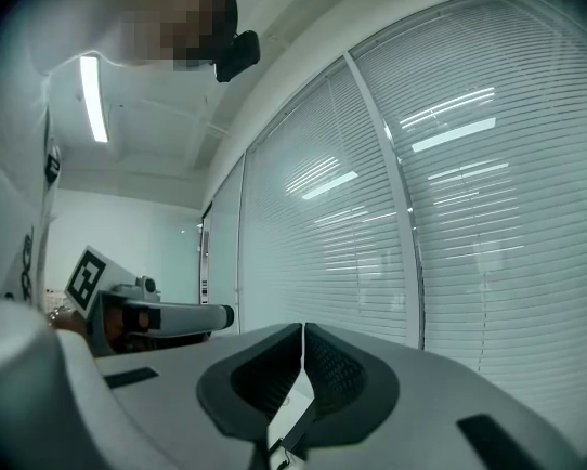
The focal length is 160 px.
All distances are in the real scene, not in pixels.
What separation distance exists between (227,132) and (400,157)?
2.372m

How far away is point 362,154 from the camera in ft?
1.628

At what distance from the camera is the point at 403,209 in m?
0.345

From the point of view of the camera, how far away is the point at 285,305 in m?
0.691

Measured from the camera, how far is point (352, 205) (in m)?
0.507

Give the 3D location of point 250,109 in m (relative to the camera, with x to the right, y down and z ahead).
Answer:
(-0.456, -1.281, 1.463)

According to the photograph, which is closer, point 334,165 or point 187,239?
point 334,165

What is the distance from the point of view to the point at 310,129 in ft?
2.412

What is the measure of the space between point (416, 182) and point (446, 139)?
0.481 feet

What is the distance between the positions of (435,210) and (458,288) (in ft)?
0.613

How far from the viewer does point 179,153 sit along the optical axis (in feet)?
8.155

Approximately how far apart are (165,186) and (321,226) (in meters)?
3.057

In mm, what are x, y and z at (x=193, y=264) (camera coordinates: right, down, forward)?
(-1663, 467, 2489)

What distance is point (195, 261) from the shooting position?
99.01 inches

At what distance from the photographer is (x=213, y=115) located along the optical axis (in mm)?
1797

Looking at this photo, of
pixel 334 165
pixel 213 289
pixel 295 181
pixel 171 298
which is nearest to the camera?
pixel 334 165

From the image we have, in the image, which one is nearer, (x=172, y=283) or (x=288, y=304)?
(x=288, y=304)

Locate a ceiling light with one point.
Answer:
(91, 98)
